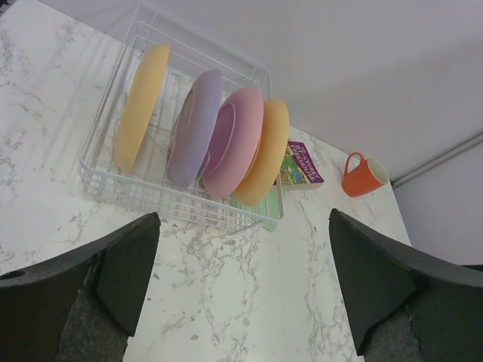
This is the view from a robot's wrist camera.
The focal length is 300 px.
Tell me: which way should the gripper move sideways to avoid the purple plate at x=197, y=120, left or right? right
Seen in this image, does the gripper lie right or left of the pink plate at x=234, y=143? right
